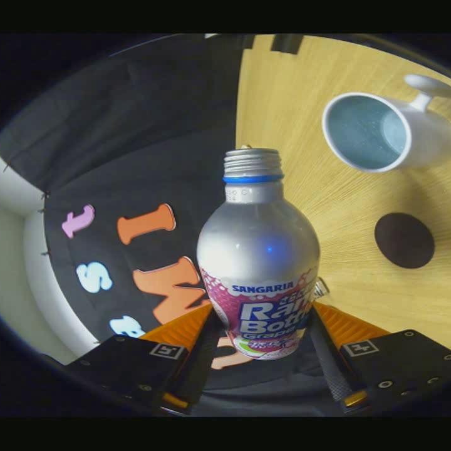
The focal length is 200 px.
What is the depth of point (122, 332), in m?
0.636
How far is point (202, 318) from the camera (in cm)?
11.4
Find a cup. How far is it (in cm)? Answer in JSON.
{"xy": [386, 135], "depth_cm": 11.6}
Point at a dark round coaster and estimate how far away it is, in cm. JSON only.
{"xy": [403, 237], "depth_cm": 16.6}
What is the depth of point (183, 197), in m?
0.637
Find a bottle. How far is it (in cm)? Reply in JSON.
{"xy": [259, 240], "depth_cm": 8.5}
